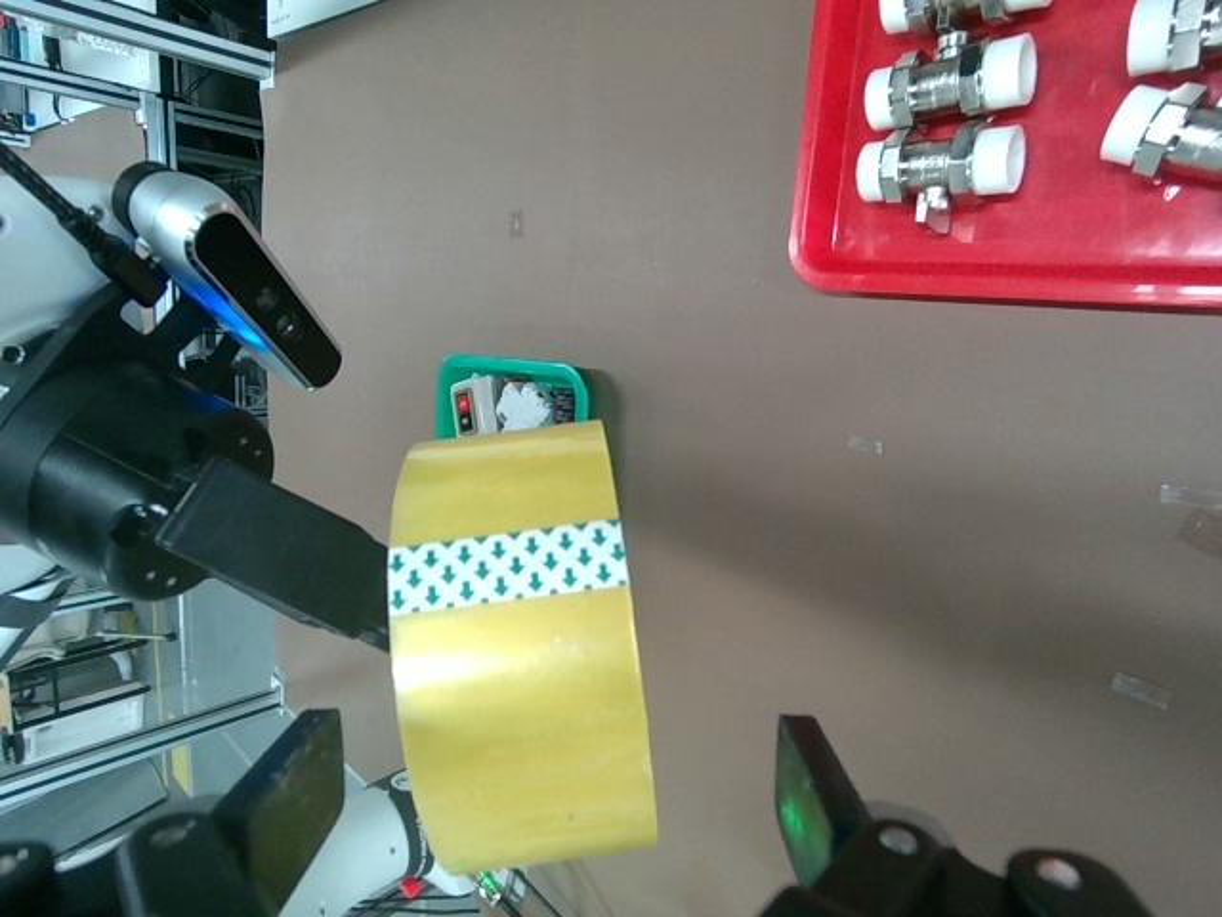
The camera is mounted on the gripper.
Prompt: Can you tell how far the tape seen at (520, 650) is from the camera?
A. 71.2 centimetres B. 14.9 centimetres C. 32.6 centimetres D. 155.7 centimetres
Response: B. 14.9 centimetres

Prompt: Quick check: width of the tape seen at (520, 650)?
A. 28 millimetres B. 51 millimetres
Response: B. 51 millimetres

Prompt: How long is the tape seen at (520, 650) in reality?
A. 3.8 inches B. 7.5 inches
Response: A. 3.8 inches

